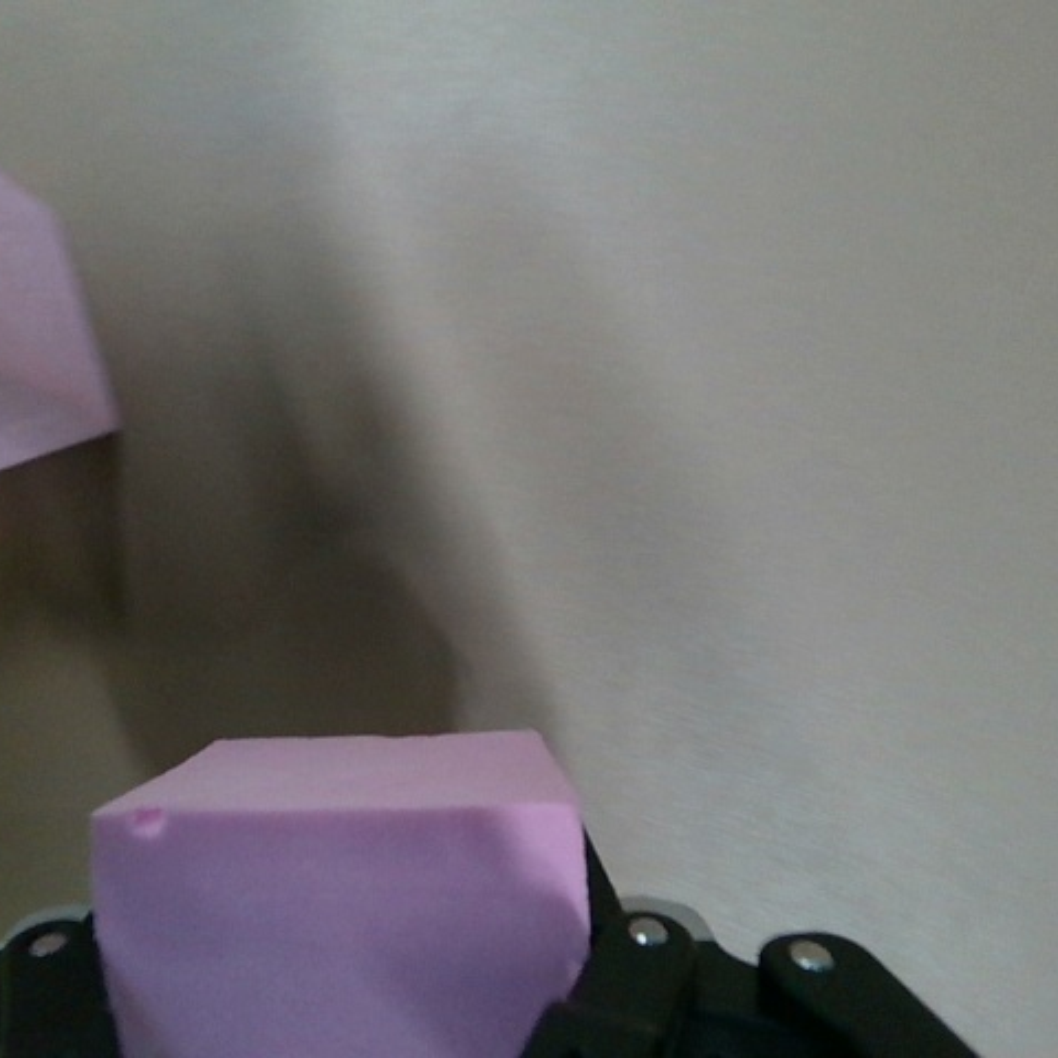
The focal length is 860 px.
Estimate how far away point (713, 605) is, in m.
0.21
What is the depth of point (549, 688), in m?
0.21
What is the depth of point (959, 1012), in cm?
19.6
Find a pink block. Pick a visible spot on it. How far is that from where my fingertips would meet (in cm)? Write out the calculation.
Where the fingertips would meet: pixel (374, 843), depth ≈ 16.4 cm
Pink block: pixel (309, 898), depth ≈ 10.3 cm
Forward = object depth - fingertip depth = 10.3 - 16.4 = -6.1 cm
Right of the fingertips ≈ -0.4 cm
Down from the fingertips ≈ -1.6 cm
Straight-line distance = sqrt(forward^2 + right^2 + down^2) = sqrt((-6.1)^2 + (-0.4)^2 + (-1.6)^2) = 6.3 cm
